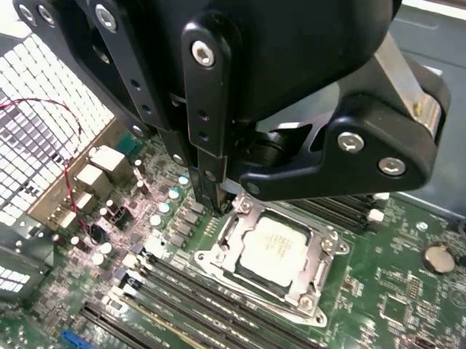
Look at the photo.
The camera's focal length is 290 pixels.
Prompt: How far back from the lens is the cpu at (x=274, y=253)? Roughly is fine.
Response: 213 millimeters

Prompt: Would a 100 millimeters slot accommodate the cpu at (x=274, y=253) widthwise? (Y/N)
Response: Y

